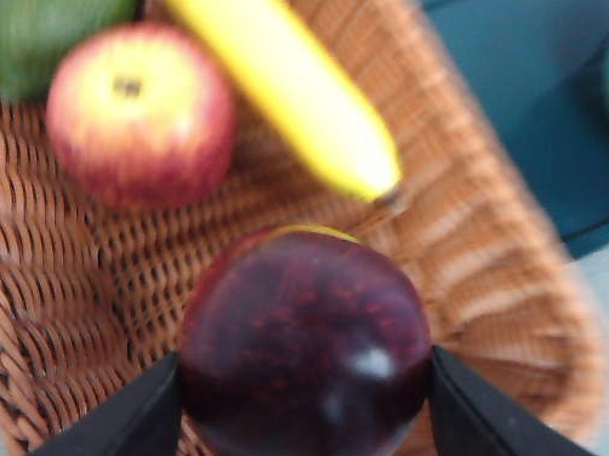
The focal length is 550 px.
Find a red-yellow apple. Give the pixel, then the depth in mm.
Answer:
(142, 110), 191 mm

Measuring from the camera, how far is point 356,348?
98 mm

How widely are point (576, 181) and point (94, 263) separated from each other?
23.0 centimetres

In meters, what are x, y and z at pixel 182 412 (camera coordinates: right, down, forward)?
(-0.025, 0.039, 0.115)

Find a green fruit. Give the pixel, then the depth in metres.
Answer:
(50, 7), 0.217 metres

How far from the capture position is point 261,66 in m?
0.228

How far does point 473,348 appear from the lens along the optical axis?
0.230 meters

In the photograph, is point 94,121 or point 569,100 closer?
point 94,121

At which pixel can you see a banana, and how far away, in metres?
[275, 75], 0.227 metres

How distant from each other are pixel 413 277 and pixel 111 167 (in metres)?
0.137

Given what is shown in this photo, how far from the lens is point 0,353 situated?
182 millimetres

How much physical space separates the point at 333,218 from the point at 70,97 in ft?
0.390

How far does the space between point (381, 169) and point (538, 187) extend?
0.097 m

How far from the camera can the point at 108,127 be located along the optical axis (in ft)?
0.622

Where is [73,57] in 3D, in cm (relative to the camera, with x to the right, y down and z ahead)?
(-8.5, -6.3, 20.4)

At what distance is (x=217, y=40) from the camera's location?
0.228m

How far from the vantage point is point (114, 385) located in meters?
0.215

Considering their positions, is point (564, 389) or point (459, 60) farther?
point (459, 60)

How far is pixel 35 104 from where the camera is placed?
0.240 m

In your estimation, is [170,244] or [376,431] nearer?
[376,431]
